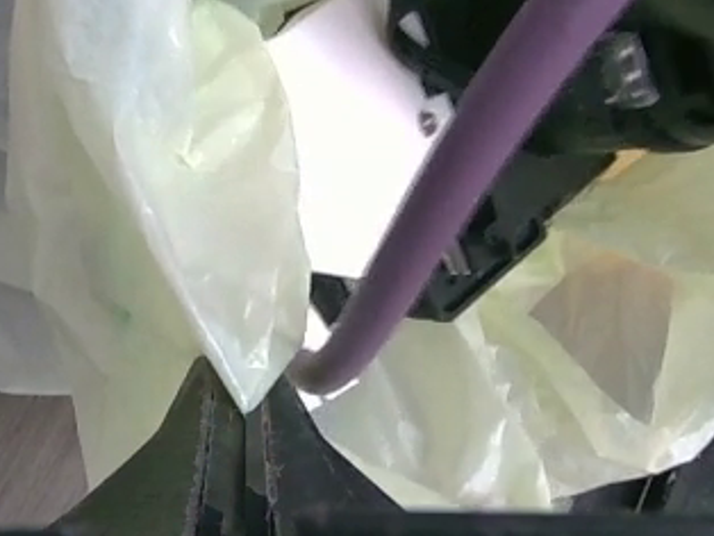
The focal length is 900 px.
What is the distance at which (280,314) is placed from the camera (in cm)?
13.4

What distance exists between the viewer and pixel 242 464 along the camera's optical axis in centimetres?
9.8

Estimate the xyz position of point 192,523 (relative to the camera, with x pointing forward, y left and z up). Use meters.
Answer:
(0.079, 0.015, -0.023)

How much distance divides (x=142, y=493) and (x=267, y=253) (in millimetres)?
58

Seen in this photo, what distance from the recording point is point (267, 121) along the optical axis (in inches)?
6.10

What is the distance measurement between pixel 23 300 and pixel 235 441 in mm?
171

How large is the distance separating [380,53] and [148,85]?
0.082 meters

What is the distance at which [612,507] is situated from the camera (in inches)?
15.49

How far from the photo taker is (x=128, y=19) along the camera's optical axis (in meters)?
0.133

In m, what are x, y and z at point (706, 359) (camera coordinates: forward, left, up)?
(0.271, -0.101, -0.027)

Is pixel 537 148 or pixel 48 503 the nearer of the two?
pixel 537 148

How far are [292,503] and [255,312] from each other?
50mm

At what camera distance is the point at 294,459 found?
0.098 meters

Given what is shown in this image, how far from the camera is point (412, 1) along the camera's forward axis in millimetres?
201

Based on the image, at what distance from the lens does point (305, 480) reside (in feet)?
0.303

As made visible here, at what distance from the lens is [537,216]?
0.752ft

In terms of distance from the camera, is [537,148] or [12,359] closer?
[537,148]

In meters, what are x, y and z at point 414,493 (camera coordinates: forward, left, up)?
(0.267, -0.017, -0.067)

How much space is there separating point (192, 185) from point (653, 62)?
0.099 m
